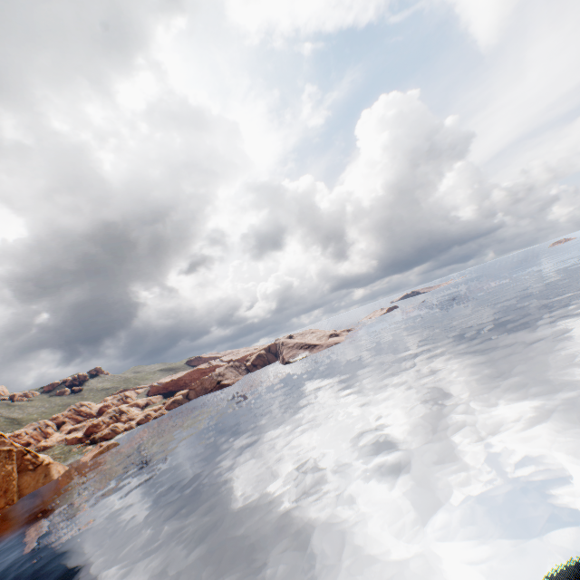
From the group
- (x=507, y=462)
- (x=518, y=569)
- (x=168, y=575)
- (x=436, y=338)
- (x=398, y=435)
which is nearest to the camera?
(x=518, y=569)

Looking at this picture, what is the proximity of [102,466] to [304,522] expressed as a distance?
69783 millimetres

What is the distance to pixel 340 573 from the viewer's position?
19.4 meters

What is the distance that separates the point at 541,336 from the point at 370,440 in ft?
119

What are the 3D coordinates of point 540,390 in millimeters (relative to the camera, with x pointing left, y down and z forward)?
(-28001, 11190, 32406)

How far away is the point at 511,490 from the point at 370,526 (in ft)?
34.7

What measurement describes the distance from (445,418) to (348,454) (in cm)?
1214

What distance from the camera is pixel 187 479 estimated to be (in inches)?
1735

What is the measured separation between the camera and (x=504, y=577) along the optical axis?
15.6 m

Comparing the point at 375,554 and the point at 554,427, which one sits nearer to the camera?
the point at 375,554

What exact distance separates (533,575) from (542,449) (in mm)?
11699

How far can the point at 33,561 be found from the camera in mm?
36562

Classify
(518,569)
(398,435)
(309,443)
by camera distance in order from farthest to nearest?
(309,443) > (398,435) > (518,569)

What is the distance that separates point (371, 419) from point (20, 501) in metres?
84.2

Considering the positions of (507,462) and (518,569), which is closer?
(518,569)

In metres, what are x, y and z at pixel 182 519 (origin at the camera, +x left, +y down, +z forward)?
(12.35, 26.41, 33.34)

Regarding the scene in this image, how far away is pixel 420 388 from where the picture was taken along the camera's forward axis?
45.6 m

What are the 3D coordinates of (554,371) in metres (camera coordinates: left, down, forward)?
(-32.37, 9.94, 35.53)

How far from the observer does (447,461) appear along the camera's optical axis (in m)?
26.4

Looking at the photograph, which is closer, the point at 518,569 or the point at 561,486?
the point at 518,569

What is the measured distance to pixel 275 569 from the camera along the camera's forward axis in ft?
71.0

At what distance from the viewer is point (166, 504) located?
126ft

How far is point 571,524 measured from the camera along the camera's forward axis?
17000mm
